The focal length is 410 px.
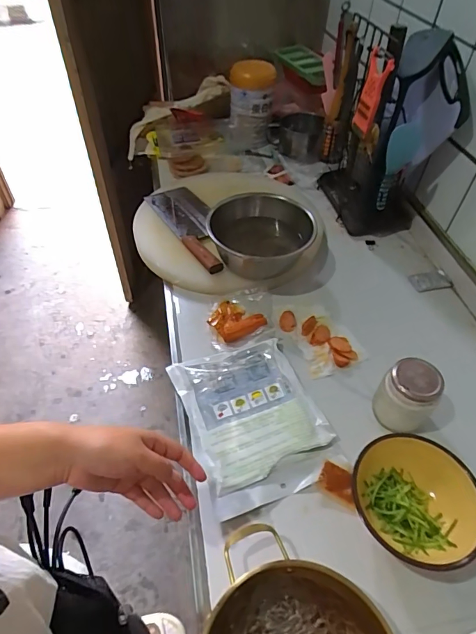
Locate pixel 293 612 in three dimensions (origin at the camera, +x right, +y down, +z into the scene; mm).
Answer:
(65, 350, 481)

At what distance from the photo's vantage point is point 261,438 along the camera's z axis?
64.6cm

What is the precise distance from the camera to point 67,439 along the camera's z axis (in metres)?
0.395

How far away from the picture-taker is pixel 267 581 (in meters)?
0.503

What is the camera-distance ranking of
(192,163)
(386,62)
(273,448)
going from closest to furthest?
(273,448)
(386,62)
(192,163)

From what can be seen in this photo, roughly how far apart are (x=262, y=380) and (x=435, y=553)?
0.338 metres

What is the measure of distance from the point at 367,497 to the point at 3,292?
6.840 ft

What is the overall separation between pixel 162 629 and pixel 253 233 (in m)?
1.175

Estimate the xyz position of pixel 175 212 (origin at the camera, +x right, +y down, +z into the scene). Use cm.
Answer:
(-15.8, -26.2, 103.3)

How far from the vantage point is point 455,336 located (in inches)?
31.91

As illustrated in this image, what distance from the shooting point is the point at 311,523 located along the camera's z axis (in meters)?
0.587

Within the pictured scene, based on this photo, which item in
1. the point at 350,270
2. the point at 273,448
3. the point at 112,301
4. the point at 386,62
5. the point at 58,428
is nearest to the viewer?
the point at 58,428

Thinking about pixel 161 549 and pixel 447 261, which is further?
pixel 161 549

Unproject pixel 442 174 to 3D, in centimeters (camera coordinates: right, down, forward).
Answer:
(46.4, -32.5, 93.9)

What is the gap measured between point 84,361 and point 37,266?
64.9cm

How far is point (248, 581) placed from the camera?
0.499 metres

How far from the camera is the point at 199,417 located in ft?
2.206

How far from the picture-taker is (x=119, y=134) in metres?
1.383

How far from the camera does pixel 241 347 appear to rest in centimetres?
78.7

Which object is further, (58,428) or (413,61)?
(413,61)

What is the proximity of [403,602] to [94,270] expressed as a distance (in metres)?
2.022

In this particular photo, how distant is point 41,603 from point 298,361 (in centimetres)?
56.4

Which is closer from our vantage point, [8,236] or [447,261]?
[447,261]
